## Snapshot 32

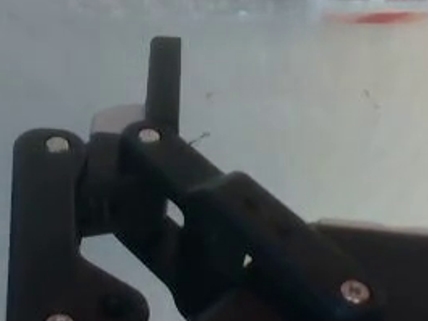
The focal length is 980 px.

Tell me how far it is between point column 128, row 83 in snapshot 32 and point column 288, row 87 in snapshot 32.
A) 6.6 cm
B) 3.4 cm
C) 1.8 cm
A
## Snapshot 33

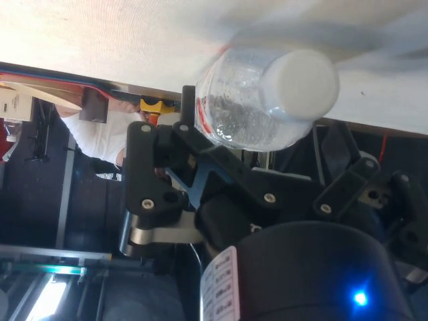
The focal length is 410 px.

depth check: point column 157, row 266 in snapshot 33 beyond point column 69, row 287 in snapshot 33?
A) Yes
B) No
A
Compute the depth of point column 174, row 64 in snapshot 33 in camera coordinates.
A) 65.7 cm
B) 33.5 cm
B
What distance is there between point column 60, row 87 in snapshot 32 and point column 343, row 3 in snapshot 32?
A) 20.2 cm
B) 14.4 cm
B
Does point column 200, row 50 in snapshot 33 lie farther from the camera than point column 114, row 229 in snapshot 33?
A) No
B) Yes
A
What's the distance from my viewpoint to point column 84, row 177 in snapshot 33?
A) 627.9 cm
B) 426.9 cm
B
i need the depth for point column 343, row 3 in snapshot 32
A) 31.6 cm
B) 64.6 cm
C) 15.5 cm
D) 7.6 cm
A
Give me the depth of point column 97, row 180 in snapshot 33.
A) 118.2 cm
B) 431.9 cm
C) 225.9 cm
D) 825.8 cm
B
